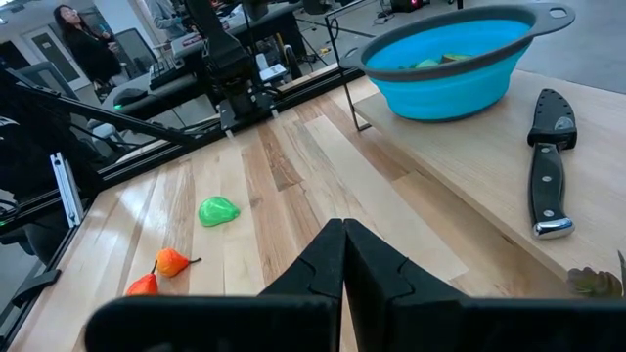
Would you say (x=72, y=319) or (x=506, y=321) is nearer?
(x=506, y=321)

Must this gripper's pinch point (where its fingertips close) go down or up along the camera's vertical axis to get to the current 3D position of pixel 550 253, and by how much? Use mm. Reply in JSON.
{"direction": "down", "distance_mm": 31}

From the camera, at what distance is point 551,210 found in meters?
0.219

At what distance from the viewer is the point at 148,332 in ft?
0.119

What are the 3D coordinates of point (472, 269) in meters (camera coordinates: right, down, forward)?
(0.134, 0.077, 0.267)

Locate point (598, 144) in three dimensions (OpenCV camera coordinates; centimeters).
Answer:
(24.1, -2.9, 26.7)

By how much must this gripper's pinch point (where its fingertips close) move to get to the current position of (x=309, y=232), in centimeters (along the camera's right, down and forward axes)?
(-1.6, 4.4, 25.9)

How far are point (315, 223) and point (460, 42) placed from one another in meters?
0.313

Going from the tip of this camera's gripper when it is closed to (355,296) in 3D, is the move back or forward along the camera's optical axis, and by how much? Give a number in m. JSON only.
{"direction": "back", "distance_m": 0.024}

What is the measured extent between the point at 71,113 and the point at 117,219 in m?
0.271

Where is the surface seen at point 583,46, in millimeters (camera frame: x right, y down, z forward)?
(1899, -928, 2223)

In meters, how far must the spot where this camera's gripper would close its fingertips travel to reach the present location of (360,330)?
0.035

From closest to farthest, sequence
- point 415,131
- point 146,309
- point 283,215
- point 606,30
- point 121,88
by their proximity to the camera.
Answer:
1. point 146,309
2. point 415,131
3. point 283,215
4. point 121,88
5. point 606,30

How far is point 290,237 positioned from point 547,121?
28.3 cm

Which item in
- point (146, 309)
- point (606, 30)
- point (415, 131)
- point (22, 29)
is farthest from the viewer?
point (22, 29)

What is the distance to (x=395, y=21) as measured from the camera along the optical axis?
4.150 meters

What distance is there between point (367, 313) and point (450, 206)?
28.6 centimetres

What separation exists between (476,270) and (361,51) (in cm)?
29.8

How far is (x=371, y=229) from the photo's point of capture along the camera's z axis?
13.40 inches

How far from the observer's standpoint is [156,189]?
599 mm

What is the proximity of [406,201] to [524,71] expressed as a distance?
230mm

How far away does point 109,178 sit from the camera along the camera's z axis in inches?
26.58

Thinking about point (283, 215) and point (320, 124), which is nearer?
point (283, 215)

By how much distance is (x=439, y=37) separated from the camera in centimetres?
44.2

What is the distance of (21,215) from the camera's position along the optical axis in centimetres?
65.6

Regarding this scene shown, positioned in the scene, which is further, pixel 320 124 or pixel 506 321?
pixel 320 124

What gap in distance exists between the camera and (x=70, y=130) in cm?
64.2
